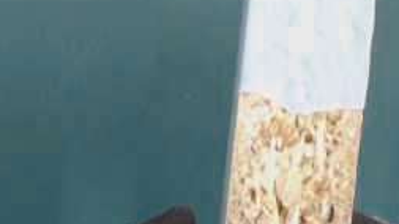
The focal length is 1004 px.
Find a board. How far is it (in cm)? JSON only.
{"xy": [294, 156], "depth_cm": 12.8}
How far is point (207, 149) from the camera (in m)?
0.16
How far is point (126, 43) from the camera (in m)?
0.16
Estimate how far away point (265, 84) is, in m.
0.13
